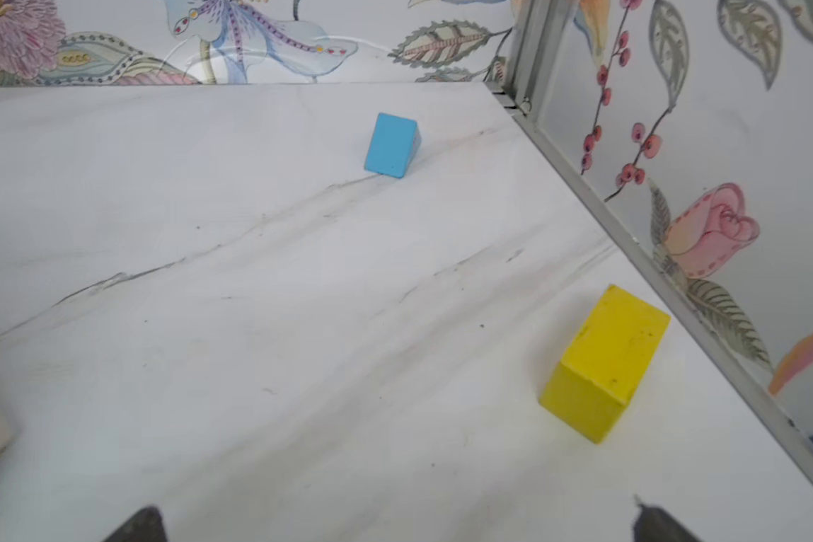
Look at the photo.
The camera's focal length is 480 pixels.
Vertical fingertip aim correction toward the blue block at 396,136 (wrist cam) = Up.
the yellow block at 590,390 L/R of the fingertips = Right.
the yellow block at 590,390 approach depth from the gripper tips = 8.8 cm.
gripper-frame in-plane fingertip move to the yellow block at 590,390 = Right 7.6 cm, down 3.8 cm.
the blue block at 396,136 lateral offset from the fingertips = Left 0.4 cm.
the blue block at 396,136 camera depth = 33.2 cm.
